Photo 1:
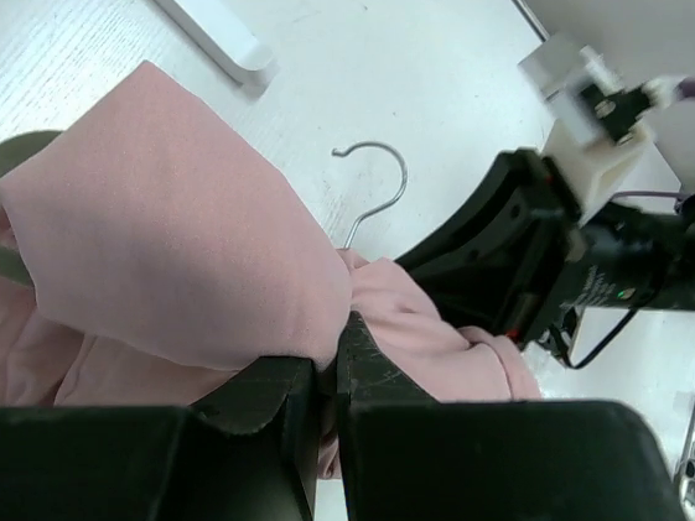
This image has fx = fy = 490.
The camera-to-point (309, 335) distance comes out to 115 mm.
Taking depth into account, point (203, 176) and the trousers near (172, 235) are 18 mm apart.
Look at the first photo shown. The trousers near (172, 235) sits 117 mm from the camera.
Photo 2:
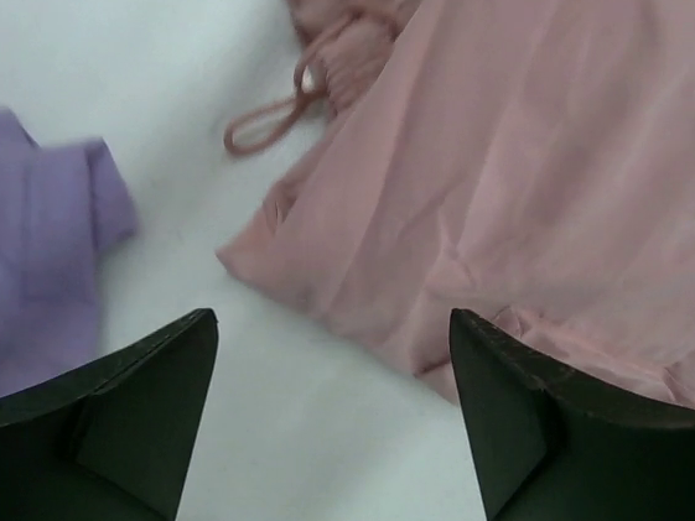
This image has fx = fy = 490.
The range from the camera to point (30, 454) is 64 mm.
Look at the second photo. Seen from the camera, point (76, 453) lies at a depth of 74 mm.
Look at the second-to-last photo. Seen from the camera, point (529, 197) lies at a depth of 232 mm.
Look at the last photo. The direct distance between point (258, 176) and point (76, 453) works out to 231 mm.
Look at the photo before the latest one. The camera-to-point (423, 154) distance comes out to 481 mm.
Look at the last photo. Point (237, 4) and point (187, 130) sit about 78 mm from each other.
